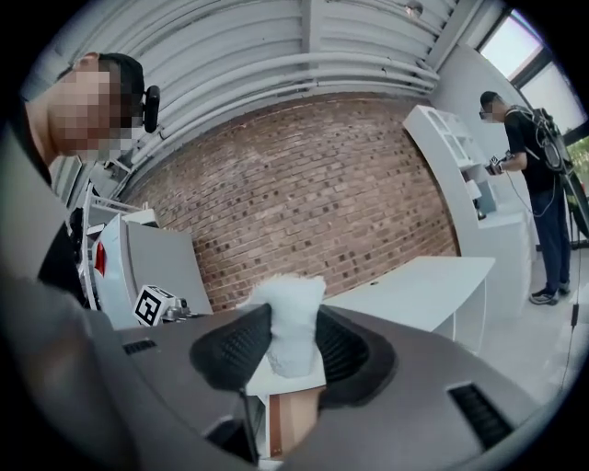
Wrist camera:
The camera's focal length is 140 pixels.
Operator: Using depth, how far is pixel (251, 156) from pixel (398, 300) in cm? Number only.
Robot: 134.9
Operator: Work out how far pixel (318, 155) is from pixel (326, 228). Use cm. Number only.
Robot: 57.9
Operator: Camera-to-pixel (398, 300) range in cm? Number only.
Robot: 54.4
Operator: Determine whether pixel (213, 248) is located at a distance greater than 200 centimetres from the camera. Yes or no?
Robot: No
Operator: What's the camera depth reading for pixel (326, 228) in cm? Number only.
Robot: 93.7
